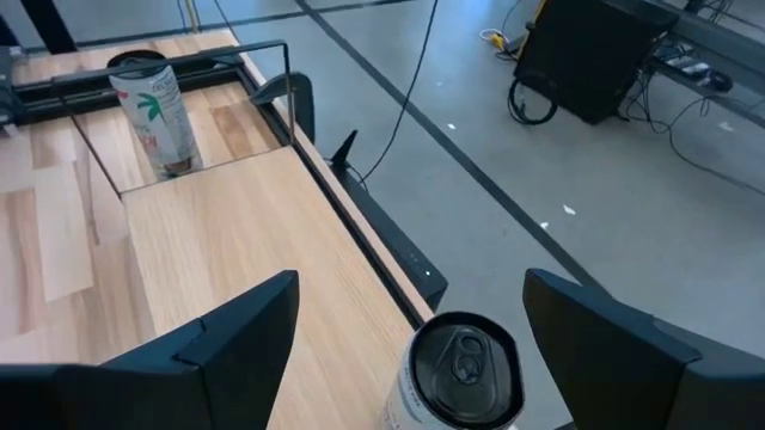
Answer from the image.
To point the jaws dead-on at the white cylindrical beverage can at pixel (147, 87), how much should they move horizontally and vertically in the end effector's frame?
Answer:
23.7 cm left and 4.2 cm up.
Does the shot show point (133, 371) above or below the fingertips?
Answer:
Below.
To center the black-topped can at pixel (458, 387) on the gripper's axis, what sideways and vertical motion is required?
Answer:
2.3 cm right and 7.1 cm down.
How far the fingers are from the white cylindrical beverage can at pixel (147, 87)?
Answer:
Approximately 38.4 cm.
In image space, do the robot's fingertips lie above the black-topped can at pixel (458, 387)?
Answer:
Yes.
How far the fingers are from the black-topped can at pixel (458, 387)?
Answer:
Approximately 8.2 cm.
